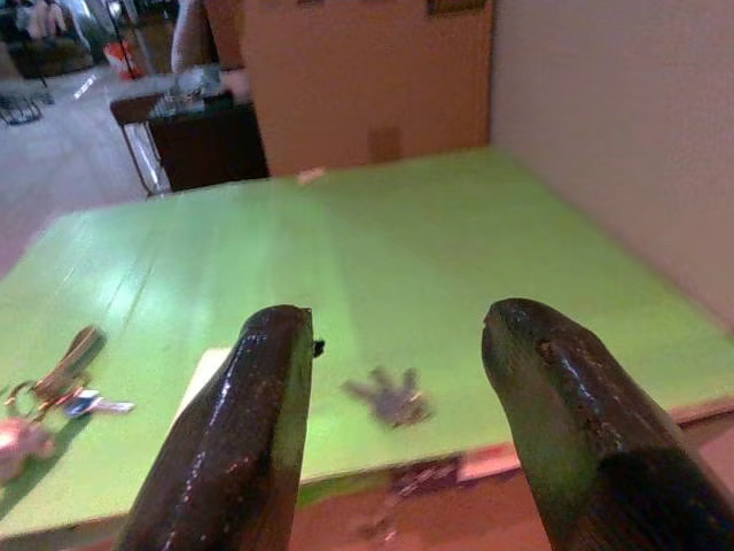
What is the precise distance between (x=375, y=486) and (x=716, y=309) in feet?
0.922

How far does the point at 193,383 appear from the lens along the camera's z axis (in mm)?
328

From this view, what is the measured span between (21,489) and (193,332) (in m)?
0.146

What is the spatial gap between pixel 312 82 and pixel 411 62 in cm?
12.8

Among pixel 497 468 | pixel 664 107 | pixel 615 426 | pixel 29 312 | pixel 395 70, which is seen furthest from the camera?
pixel 395 70

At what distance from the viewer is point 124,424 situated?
303 millimetres

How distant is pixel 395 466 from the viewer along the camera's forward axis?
0.885 ft

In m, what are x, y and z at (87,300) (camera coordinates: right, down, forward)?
(-0.265, 0.028, 0.439)

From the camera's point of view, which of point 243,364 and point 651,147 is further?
point 651,147

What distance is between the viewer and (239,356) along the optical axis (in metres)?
0.074

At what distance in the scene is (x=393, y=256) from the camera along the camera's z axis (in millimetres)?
450

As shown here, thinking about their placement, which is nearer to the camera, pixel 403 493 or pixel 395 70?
pixel 403 493

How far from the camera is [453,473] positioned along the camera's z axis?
28.2cm

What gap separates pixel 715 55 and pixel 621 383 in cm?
36.0

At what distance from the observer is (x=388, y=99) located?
24.06 inches

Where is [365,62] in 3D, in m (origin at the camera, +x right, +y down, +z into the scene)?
(-0.003, -0.260, 0.582)

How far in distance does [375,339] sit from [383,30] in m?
0.406

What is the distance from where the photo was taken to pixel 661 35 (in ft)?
1.173

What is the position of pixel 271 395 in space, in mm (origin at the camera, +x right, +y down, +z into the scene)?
(-14, 18, 66)

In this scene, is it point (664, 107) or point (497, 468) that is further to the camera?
point (664, 107)

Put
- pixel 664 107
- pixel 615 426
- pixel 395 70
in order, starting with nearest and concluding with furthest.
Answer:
pixel 615 426, pixel 664 107, pixel 395 70

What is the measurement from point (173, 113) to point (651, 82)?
0.845m

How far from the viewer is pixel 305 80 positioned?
58.4cm
